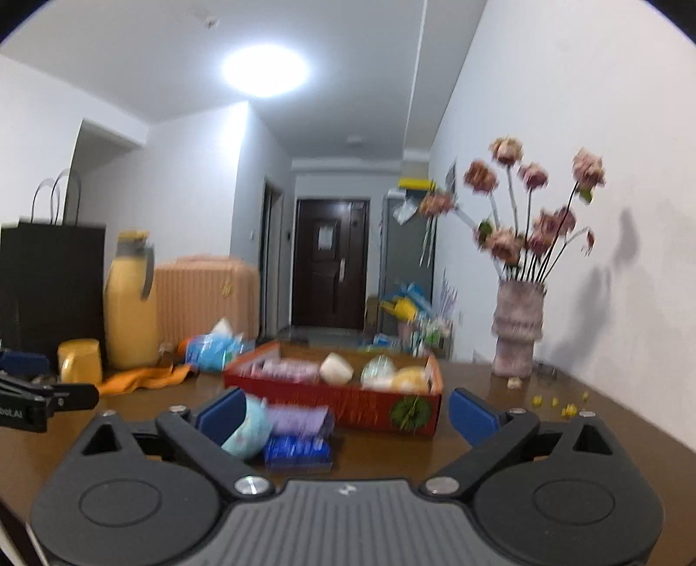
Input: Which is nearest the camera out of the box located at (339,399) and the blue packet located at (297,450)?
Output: the blue packet
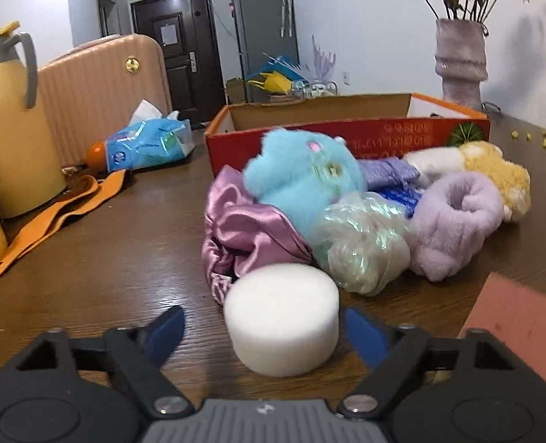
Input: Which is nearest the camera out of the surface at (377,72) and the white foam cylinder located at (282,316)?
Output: the white foam cylinder located at (282,316)
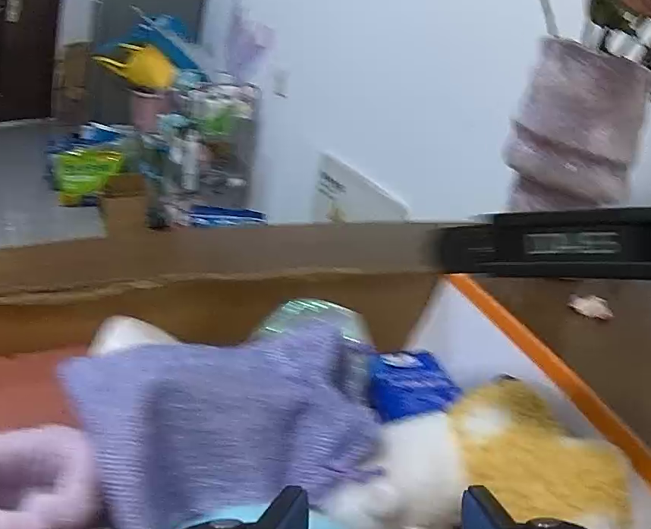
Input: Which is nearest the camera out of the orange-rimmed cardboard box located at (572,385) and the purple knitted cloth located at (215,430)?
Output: the purple knitted cloth
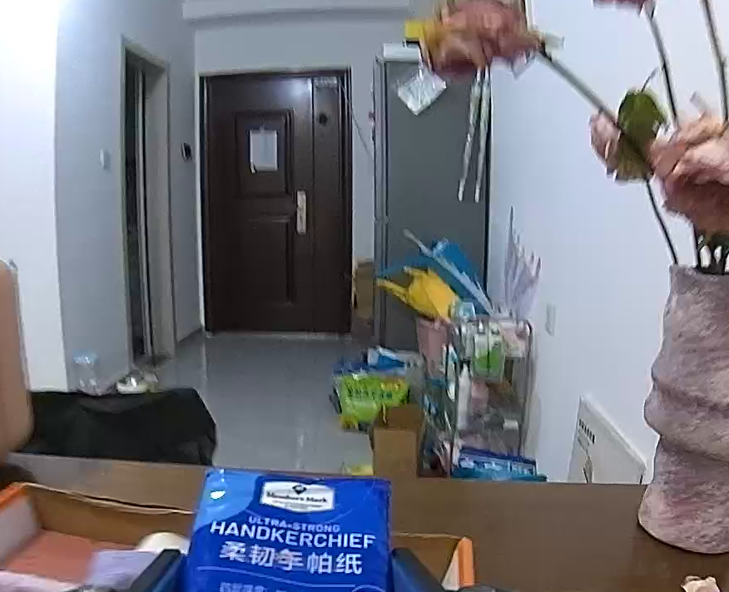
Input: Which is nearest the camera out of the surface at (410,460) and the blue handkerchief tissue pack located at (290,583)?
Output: the blue handkerchief tissue pack located at (290,583)
